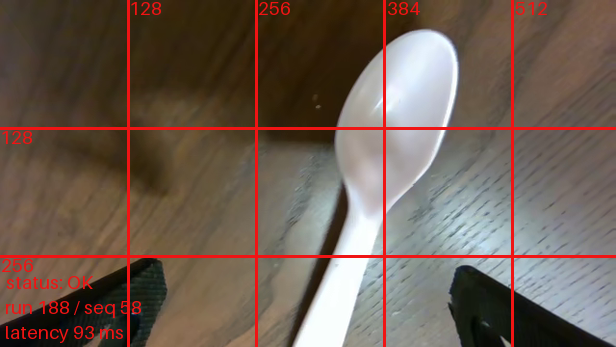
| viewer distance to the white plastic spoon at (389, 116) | 10 centimeters |
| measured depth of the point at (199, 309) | 14 centimeters |
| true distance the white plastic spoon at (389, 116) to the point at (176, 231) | 9 centimeters |
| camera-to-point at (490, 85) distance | 10 centimeters |
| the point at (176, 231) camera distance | 12 centimeters |
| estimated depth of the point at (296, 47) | 10 centimeters |
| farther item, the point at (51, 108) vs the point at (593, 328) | The point at (593, 328) |
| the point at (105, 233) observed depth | 13 centimeters |
